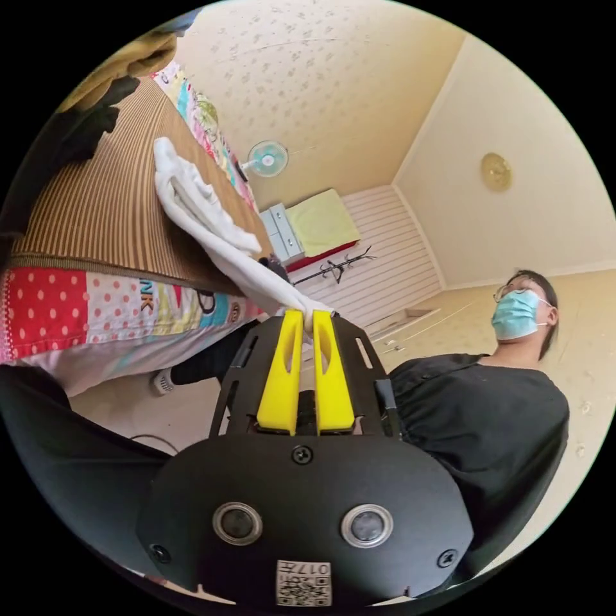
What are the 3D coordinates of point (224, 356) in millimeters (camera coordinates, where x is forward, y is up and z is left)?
(623, -153, 317)

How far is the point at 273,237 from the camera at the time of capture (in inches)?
101.57

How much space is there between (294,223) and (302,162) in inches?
39.87

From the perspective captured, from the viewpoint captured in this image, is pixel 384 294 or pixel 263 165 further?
pixel 384 294

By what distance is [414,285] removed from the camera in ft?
10.01

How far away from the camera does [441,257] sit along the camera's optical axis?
108.86 inches

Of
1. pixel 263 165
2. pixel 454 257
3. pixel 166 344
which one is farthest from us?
pixel 454 257

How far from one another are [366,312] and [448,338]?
6.156 ft

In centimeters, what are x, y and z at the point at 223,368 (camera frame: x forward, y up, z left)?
(62.8, -20.3, 32.9)

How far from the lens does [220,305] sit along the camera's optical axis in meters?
0.41

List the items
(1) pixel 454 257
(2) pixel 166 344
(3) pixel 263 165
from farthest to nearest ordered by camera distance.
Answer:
(1) pixel 454 257
(3) pixel 263 165
(2) pixel 166 344

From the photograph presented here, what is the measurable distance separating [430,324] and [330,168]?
2552 millimetres

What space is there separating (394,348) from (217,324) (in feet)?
5.46

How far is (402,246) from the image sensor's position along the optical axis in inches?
119.26

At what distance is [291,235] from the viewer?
8.497 feet

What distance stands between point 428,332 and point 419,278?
1.88 m

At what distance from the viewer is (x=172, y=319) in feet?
0.88

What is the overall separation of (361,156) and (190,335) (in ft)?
10.25

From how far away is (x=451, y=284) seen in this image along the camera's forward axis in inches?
108.93

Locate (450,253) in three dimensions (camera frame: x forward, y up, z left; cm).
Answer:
(246.8, 107.6, -244.2)

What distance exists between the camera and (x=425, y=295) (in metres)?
3.04

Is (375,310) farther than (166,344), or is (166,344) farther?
(375,310)
